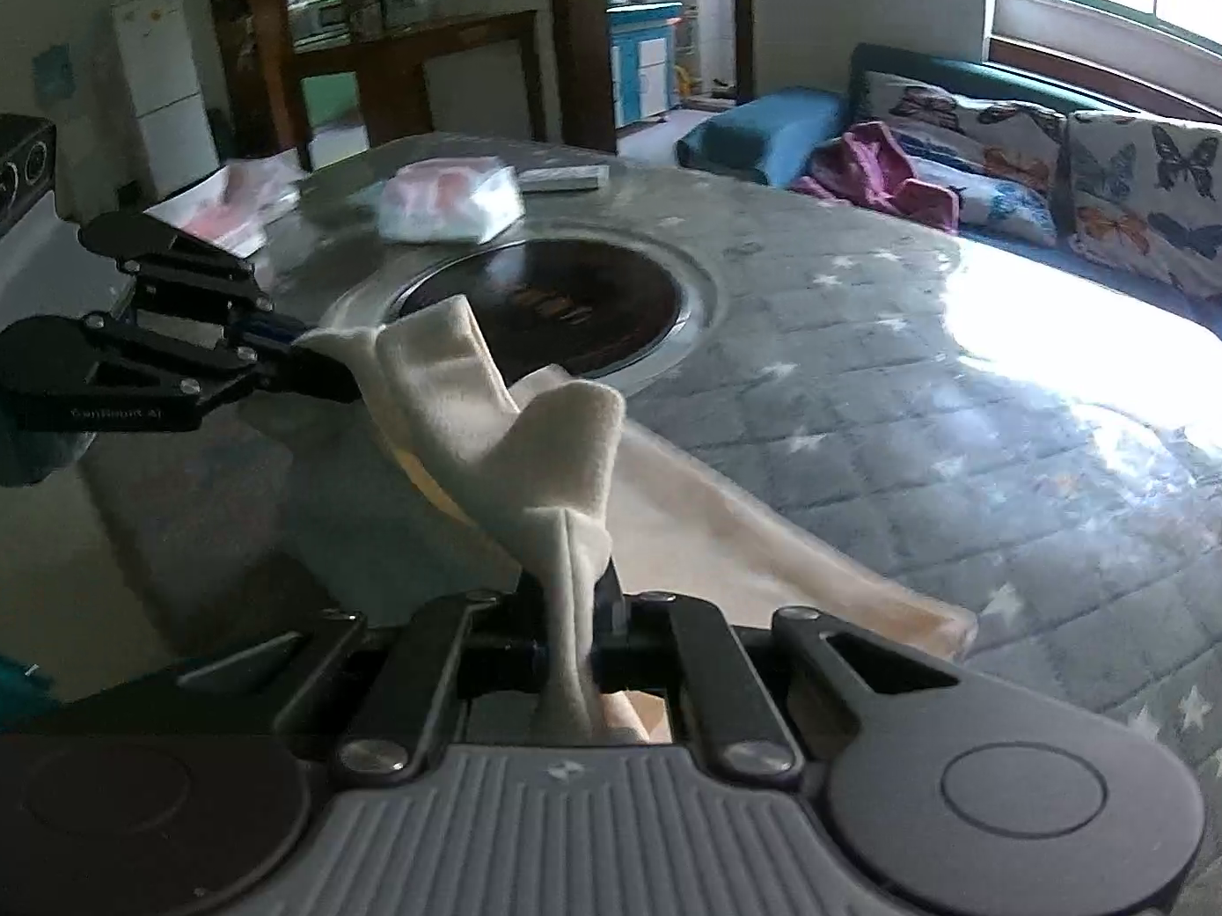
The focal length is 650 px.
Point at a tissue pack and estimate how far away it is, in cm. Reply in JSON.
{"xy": [451, 199], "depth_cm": 58.6}
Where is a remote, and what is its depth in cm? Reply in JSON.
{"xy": [566, 179], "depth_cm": 71.3}
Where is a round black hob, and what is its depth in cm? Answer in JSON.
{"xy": [566, 309], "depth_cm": 50.6}
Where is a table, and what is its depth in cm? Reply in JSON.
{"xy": [962, 397], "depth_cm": 37.8}
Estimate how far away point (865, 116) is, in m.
1.620
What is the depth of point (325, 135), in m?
3.724
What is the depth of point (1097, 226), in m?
1.251
